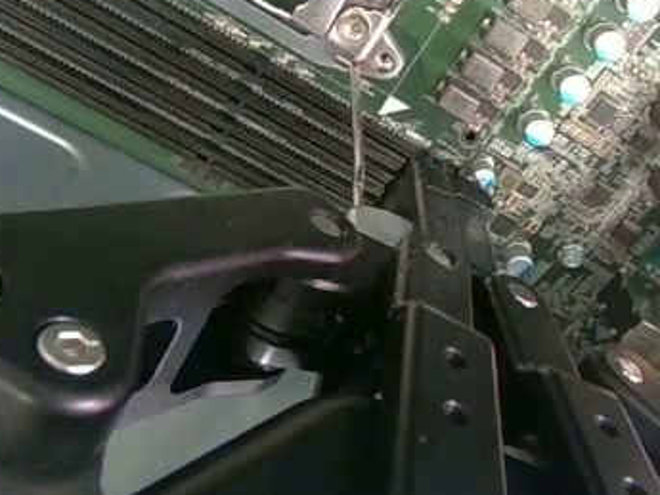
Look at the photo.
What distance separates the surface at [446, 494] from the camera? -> 69 millimeters
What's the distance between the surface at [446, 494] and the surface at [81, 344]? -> 36 millimeters
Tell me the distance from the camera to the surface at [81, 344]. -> 72 millimeters
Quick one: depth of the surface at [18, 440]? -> 68 millimeters
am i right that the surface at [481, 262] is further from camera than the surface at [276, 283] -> yes
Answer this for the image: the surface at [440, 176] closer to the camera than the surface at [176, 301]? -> no
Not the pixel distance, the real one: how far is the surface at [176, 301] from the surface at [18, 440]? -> 26 millimeters
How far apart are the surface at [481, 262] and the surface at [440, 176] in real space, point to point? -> 29 millimeters
